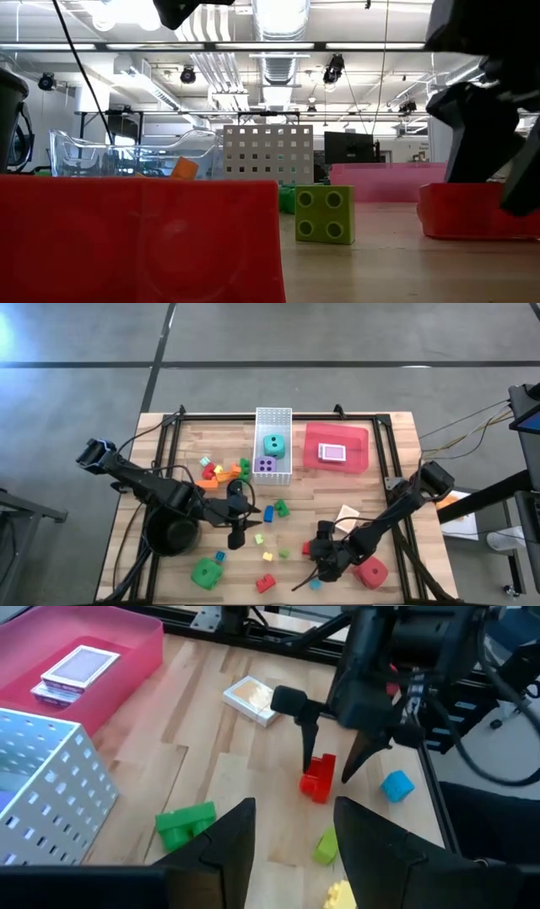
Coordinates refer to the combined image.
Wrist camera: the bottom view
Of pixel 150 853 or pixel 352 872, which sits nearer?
pixel 352 872

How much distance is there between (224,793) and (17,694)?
0.352 meters

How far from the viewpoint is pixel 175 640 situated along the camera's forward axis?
0.546 metres

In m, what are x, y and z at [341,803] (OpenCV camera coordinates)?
(0.025, 0.016, 0.099)

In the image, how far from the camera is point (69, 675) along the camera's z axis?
0.391m

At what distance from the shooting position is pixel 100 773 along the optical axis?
28.1cm

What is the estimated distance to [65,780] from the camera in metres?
0.232

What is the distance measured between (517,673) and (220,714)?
2.013 ft

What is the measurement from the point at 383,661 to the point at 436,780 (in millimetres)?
232

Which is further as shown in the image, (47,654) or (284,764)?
(47,654)

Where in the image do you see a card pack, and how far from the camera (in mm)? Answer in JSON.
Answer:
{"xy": [251, 698], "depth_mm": 447}

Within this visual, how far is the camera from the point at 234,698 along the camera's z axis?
0.441 m

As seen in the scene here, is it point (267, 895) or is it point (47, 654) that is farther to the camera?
point (47, 654)

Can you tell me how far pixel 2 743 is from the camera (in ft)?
0.902

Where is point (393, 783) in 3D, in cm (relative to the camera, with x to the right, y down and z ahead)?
(16.7, 3.2, 37.7)

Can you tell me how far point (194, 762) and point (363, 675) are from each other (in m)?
0.241

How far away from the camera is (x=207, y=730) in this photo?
41.5 cm

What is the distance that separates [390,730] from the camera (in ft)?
1.076
